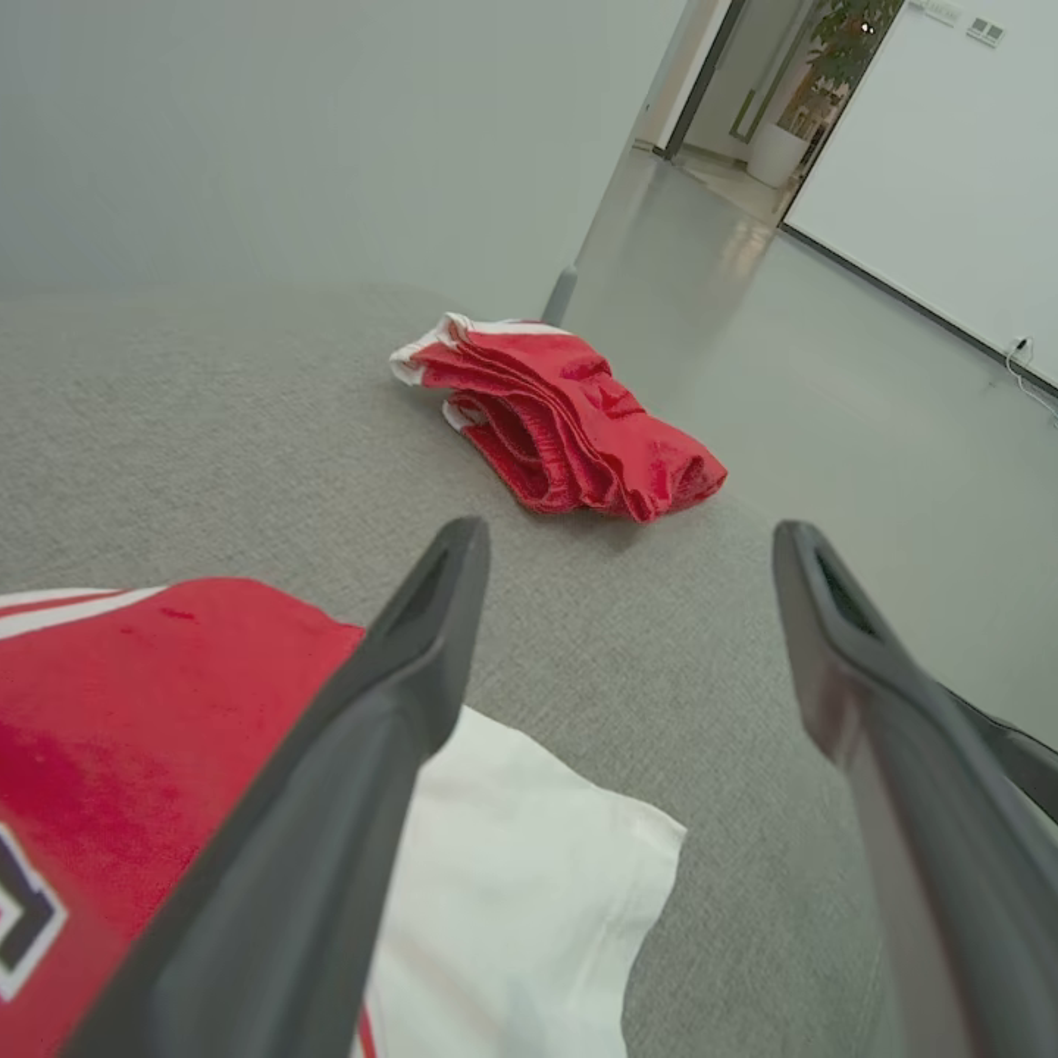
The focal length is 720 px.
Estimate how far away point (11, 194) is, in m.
0.535
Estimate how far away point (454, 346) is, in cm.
37.2
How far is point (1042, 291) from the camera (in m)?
3.131
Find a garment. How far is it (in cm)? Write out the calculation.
Position in the image: (578, 450)
Edge pixels: (440, 322), (658, 515)
Size in pixels = √((658 − 440)² + (515 − 322)²) = 291 px
Actual size ≈ 15.4 cm
Depth = focal length × actual size / size in pixels = 720 × 15.4 / 291 = 38.1 cm
